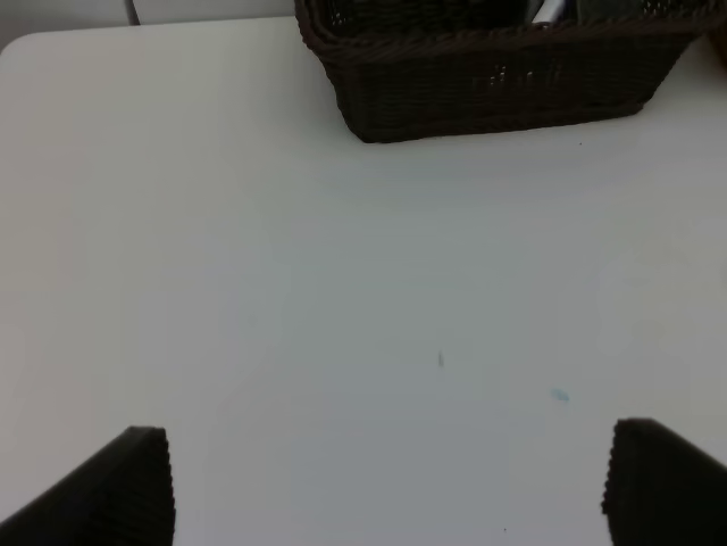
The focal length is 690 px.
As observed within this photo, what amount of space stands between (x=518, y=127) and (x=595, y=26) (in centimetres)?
10.4

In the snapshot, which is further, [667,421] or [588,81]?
[588,81]

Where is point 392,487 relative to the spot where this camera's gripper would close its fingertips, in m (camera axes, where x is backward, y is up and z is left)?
(-0.254, -0.084, -0.009)

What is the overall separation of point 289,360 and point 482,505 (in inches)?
5.57

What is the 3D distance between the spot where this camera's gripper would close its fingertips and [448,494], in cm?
26.9

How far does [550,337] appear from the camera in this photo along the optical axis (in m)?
0.435

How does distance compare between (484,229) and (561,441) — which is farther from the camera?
(484,229)

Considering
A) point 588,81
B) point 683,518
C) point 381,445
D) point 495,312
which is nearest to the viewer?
point 683,518

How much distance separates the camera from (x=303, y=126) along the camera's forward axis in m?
0.550

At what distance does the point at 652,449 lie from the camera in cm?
10.6

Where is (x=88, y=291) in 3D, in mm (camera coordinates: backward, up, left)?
(-454, -9, 185)

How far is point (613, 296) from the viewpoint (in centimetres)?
45.3

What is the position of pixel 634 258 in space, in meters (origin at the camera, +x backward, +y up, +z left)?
(-0.472, 0.013, -0.180)

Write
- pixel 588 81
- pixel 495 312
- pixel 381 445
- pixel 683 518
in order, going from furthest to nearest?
pixel 588 81
pixel 495 312
pixel 381 445
pixel 683 518

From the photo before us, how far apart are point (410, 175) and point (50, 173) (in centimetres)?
26.8

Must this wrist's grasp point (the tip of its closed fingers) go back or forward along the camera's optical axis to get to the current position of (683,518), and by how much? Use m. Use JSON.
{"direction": "back", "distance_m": 0.027}

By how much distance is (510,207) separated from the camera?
50.0 centimetres

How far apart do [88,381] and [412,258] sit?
21.9cm

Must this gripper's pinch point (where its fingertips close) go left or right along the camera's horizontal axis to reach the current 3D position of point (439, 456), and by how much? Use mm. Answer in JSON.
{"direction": "right", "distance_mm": 35}

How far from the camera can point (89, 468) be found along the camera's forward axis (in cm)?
10.2

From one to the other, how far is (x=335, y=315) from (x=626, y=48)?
273 mm

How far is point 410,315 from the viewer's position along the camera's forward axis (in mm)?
444

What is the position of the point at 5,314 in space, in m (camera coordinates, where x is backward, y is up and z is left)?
(-0.443, -0.023, 0.233)

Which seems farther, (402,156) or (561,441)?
(402,156)

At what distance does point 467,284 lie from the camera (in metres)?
0.459

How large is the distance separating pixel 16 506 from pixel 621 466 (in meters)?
0.355

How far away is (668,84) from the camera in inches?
22.96
